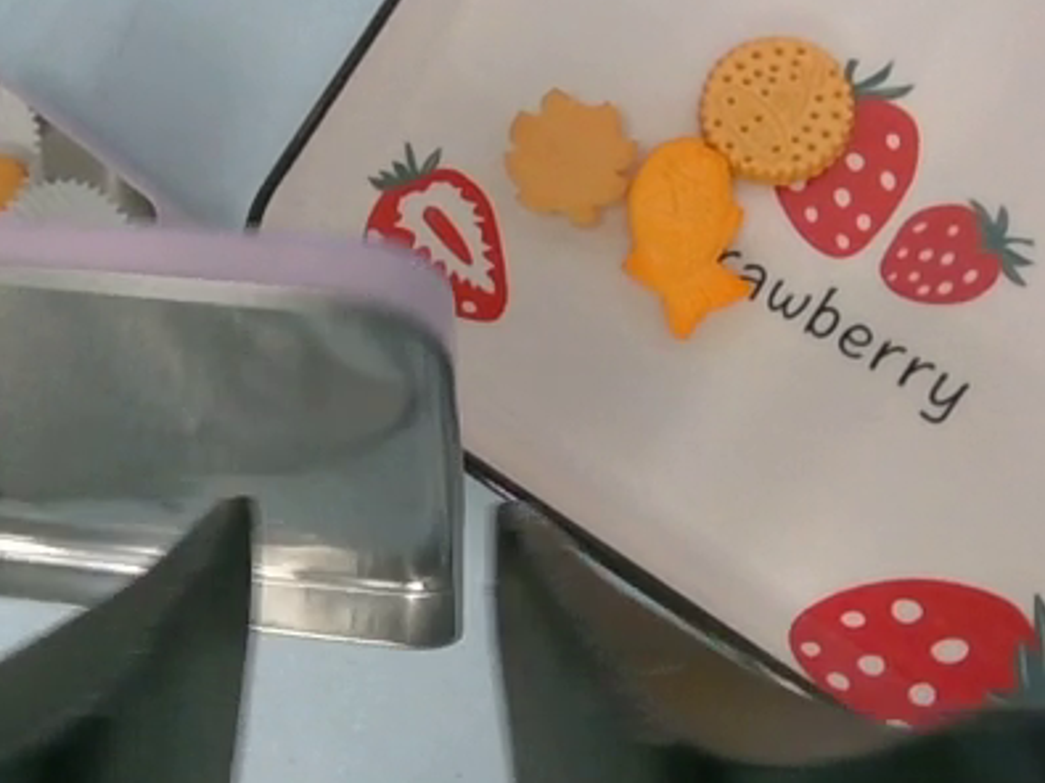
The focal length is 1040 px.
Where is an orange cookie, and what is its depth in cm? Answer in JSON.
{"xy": [776, 112], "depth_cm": 32.9}
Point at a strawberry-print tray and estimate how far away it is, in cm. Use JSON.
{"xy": [916, 469], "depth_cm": 32.0}
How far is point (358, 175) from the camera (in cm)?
37.0
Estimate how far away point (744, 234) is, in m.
0.34
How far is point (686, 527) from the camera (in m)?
0.33
